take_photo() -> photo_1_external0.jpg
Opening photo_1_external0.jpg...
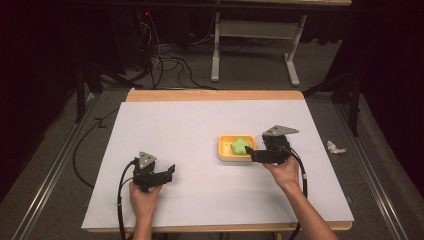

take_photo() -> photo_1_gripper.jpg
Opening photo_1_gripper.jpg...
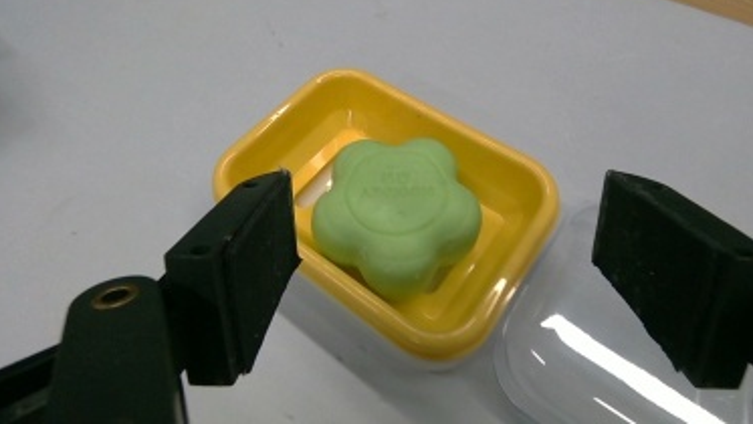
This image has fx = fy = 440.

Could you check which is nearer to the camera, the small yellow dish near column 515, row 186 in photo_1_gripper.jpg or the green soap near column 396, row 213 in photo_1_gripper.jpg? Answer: It's the green soap.
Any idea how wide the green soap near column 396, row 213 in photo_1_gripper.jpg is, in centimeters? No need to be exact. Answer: Roughly 7cm.
